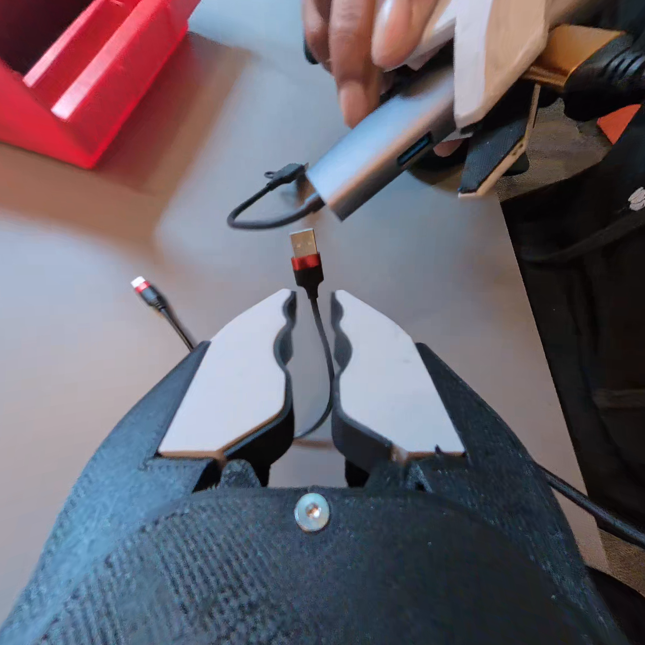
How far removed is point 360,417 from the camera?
0.072m

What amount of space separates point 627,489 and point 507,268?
186mm

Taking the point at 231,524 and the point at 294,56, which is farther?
the point at 294,56

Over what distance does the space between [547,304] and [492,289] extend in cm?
4.6

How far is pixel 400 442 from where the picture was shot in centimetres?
6.6

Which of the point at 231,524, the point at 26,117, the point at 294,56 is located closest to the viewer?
the point at 231,524

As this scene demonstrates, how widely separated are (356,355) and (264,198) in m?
0.199

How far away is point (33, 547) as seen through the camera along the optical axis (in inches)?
6.26

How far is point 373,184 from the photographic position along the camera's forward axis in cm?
9.8

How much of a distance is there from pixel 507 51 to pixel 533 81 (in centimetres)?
2.6

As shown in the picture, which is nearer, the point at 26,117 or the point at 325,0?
the point at 325,0

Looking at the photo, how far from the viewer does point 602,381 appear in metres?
0.220

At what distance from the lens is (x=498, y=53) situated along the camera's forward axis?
66 mm

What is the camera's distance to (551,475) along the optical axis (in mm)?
213

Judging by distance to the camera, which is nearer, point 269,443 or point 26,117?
point 269,443

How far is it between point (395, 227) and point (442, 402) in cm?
20.7

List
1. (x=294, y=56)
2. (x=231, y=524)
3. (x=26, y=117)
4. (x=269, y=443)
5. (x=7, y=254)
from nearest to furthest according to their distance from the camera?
(x=231, y=524) < (x=269, y=443) < (x=26, y=117) < (x=7, y=254) < (x=294, y=56)

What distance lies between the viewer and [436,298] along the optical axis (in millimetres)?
241

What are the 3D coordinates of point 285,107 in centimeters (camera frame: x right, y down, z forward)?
(-3.6, -20.6, 26.9)

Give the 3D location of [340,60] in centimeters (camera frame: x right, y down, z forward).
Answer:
(0.6, -9.1, 9.8)

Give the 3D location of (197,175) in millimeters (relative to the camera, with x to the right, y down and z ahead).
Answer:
(-105, -124, 236)

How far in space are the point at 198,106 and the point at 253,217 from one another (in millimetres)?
126

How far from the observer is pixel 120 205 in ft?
0.717
